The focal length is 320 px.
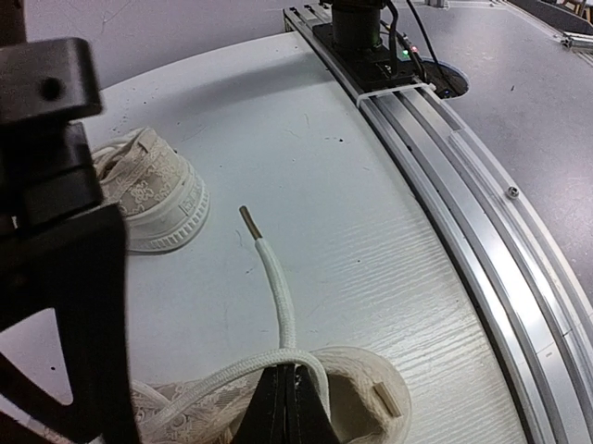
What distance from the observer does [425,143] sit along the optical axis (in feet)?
0.886

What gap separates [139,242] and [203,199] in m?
0.065

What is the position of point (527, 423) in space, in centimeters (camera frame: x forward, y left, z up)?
(13.4, -15.7, -13.6)

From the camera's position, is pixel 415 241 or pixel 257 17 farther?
pixel 257 17

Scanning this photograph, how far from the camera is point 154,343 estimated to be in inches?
8.05

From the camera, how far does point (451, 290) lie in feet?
0.657

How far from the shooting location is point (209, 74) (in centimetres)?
41.8

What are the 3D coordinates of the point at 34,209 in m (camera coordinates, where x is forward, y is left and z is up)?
(0.041, 0.042, 0.001)

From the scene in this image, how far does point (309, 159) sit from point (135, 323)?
207 mm

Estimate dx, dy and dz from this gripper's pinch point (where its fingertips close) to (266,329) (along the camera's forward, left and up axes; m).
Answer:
(0.110, 0.015, -0.025)

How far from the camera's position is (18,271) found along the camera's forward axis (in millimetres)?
38

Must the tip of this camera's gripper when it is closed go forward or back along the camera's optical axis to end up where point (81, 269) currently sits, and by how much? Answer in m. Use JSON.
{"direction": "back", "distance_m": 0.048}

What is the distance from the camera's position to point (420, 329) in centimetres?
18.9

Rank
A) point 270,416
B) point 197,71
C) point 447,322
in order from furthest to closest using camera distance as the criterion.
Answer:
point 197,71
point 447,322
point 270,416

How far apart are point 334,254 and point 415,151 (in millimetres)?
128

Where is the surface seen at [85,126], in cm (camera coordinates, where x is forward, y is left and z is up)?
(39.7, 30.7, 13.7)

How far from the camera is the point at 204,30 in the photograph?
464 millimetres

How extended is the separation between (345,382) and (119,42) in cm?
57.6

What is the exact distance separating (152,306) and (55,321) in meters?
0.109

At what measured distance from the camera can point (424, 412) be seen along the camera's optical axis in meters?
0.157

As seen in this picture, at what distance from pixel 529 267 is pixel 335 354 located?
173 millimetres

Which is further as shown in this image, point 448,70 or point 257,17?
point 257,17

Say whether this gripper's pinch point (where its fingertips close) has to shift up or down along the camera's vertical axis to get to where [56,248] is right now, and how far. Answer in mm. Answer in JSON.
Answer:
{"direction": "up", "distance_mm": 47}

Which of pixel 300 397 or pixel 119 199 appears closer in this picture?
pixel 300 397

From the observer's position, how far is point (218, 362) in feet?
0.635

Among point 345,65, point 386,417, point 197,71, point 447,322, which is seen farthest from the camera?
point 197,71

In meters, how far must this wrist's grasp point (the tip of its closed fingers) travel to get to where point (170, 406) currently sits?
0.070
